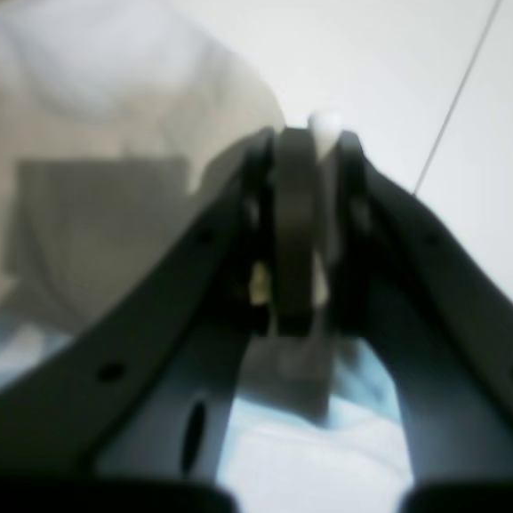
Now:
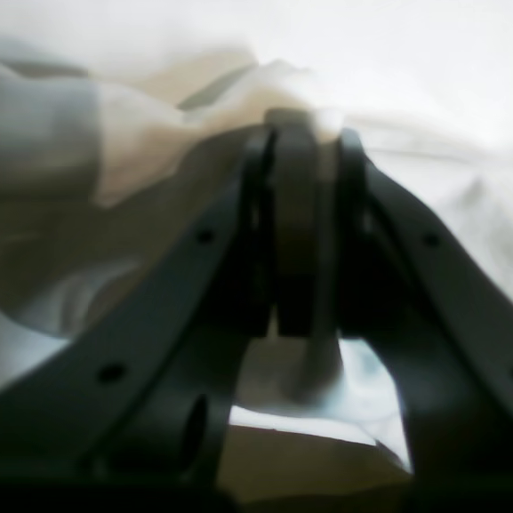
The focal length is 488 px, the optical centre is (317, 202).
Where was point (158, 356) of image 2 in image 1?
on the gripper
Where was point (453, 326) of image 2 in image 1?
on the gripper
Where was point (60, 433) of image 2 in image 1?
on the gripper
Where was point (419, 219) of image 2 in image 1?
on the gripper
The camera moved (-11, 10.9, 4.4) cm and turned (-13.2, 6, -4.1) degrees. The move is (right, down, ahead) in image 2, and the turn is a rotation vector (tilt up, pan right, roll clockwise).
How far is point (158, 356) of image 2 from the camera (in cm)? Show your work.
In image 1: it moves with the camera, so can't triangulate
Depth: about 6.0 cm
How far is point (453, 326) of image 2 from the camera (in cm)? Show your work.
In image 1: it moves with the camera, so can't triangulate
Depth: about 6.4 cm
